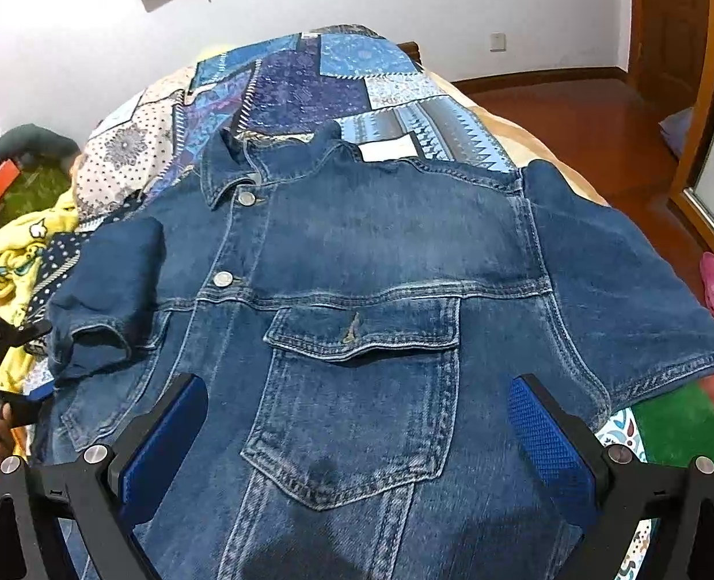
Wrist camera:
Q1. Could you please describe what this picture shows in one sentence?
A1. A blue denim jacket is spread out on a bed with patchwork fabric behind it, seen between two black gripper fingers with blue pads.

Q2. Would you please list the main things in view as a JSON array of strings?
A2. ["denim jacket", "patchwork fabric", "yellow patterned cloth", "gripper fingers", "reddish-brown floor"]

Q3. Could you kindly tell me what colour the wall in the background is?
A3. The wall is white.

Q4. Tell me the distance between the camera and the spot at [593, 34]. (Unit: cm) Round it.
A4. 121

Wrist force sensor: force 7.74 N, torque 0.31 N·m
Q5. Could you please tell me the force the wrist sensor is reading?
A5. The wrist sensor reads a force of 7.74 N.

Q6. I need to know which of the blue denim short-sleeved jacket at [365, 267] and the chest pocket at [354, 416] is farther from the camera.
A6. blue denim short-sleeved jacket

